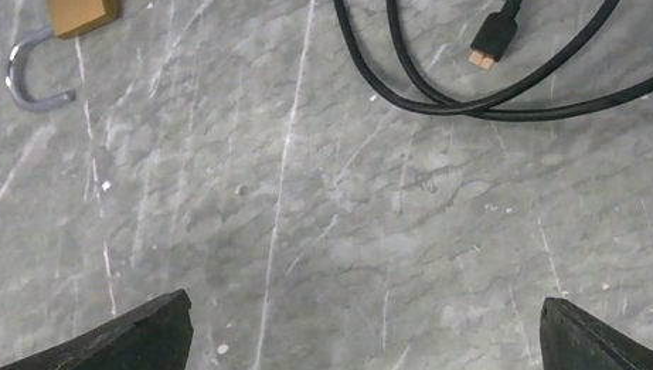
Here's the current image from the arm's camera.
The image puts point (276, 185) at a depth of 36.0 centimeters.
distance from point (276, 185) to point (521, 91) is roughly 14.8 centimeters
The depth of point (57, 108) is 46.0 centimeters.
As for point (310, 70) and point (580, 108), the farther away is point (310, 70).
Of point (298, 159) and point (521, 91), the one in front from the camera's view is point (521, 91).
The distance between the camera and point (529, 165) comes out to 28.9 centimeters.
